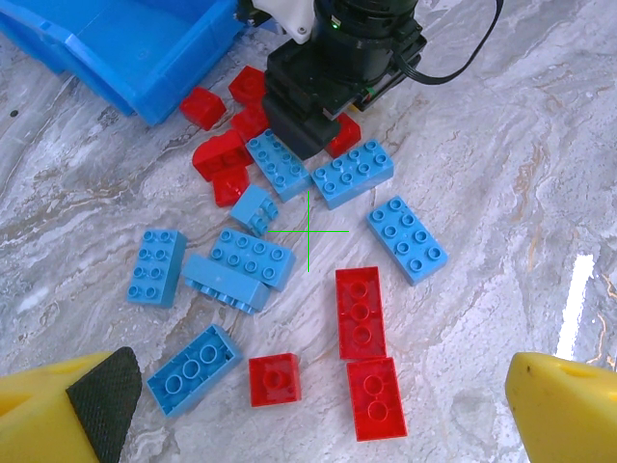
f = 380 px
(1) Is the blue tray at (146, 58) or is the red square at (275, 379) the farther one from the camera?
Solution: blue tray
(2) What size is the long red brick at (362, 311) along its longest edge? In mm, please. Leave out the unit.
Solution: 64
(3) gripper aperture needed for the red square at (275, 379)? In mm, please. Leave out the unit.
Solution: 34
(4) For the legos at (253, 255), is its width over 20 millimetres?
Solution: yes
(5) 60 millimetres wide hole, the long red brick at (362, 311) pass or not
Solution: yes
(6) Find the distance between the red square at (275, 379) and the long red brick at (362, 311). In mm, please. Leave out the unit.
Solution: 77
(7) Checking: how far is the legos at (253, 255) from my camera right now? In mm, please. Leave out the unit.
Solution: 300
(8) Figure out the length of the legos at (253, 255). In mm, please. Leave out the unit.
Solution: 67
